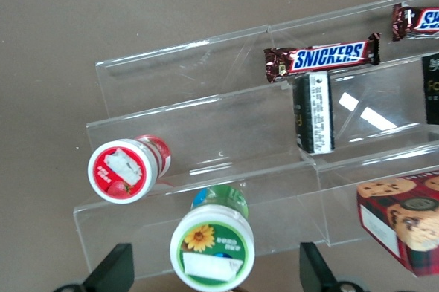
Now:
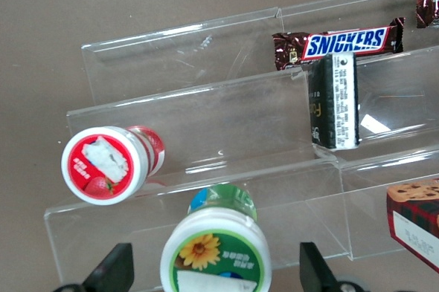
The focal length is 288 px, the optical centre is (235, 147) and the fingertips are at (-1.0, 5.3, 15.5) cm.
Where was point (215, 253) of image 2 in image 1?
[211, 239]
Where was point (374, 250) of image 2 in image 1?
[349, 237]
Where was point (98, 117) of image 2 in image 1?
[113, 128]
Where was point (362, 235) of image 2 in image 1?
[338, 225]
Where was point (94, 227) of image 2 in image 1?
[115, 222]
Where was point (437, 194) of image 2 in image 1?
[393, 190]
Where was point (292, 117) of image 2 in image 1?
[280, 124]
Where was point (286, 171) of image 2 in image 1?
[272, 172]
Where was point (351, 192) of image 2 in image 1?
[332, 189]
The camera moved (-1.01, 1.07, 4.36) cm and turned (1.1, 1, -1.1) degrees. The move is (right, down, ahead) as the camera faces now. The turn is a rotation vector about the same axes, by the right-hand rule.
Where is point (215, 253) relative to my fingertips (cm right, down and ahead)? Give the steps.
In image 1: (211, 239)
Lens distortion: small
Corrected for the turn = (211, 239) rotated by (-1.1, -1, 1.1) degrees = (204, 245)
Shift in x = 204 - 215 = -11 px
Pixels from centre = 204 - 235 = -31 px
Depth = (focal length × move right - pixels from centre × move ahead) / shift = (288 × (-1.01) - (-31) × 4.36) / (-11) = (-290.88 - (-135.16)) / (-11) = -155.72 / (-11) = 14.2 cm
Right of the camera = (x - centre x) × depth / focal length = (215 - 235) × 14.2 / 288 = -1.0 cm
Down from the camera = (y - centre y) × depth / focal length = (253 - 147) × 14.2 / 288 = 5.2 cm
From the fingertips = (right, down, depth) - fingertips = (-1.0, 5.2, 14.2) - (-1.0, 5.3, 15.5) = (0.0, -0.1, -1.3) cm
If I closed now, would that point be between the fingertips? yes
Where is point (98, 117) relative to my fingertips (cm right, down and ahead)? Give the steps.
In image 1: (113, 128)
Lens distortion: small
Corrected for the turn = (113, 128) rotated by (-1.1, -1, 1.1) degrees = (108, 131)
Shift in y = 131 - 117 = 14 px
Pixels from centre = 131 - 147 = -16 px
Depth = (focal length × move down - pixels from centre × move ahead) / shift = (288 × 1.07 - (-16) × 4.36) / 14 = (308.16 - (-69.76)) / 14 = 377.92 / 14 = 27.0 cm
Right of the camera ≈ -13.0 cm
Down from the camera ≈ -2.8 cm
From the fingertips = (right, down, depth) - fingertips = (-13.0, -2.8, 27.0) - (-1.0, 5.3, 15.5) = (-12.0, -8.1, 11.5) cm
If I closed now, would that point be between the fingertips? no
